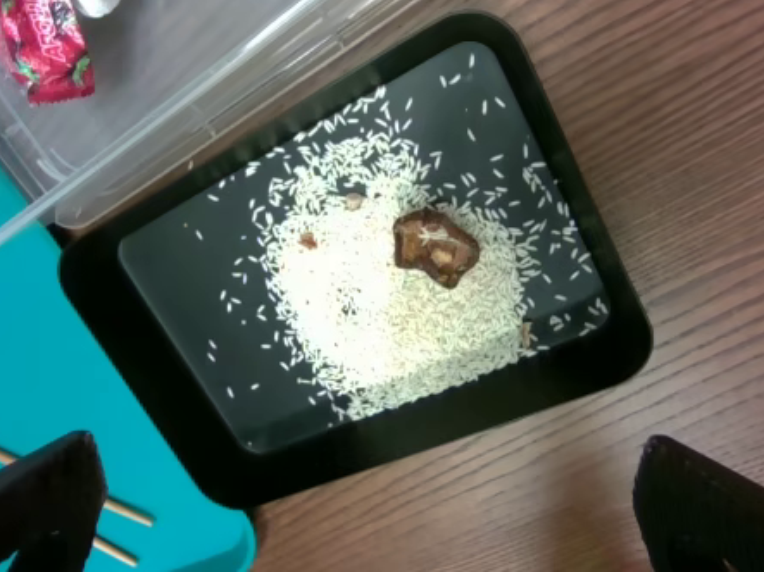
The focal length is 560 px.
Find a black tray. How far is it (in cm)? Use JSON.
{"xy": [245, 474], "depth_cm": 35.9}
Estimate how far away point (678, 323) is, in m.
0.292
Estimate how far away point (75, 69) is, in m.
0.269
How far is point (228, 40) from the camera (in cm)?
29.0
